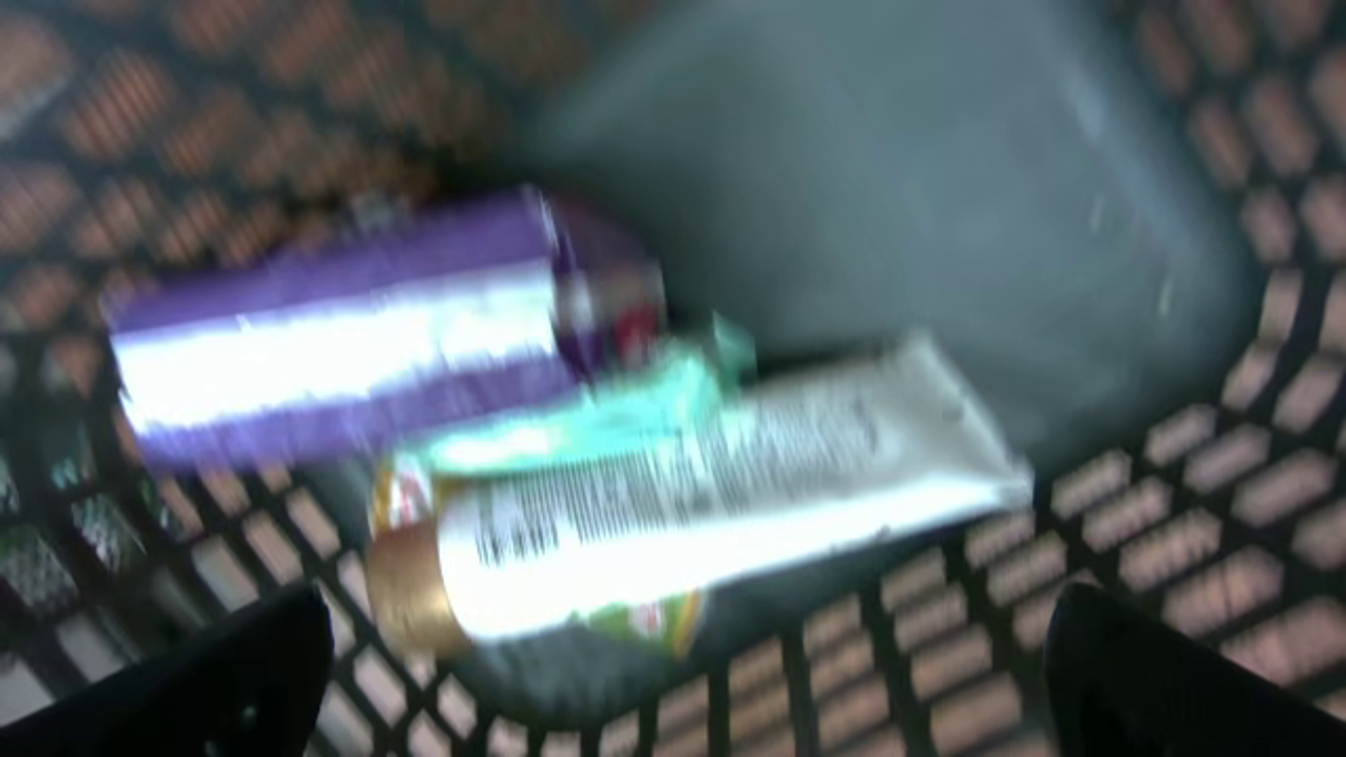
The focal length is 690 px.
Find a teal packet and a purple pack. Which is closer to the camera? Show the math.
Teal packet: at (642, 406), depth ≈ 22.1 cm
Purple pack: at (451, 318), depth ≈ 16.4 cm
Compare the depths: 16.4 < 22.1
Closer to the camera: purple pack
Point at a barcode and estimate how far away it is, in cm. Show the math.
Position in the image: (512, 543)
Opposite edges: (477, 549), (556, 533)
Size in the image = √((556 - 477)² + (549 - 533)²) = 81 px
Physical size ≈ 2.5 cm
Distance = focal length · physical size / size in the image = 690 · 2.5 / 81 = 21.3 cm
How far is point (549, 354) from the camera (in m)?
0.162
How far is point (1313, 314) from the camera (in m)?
0.215
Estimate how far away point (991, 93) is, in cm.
24.9
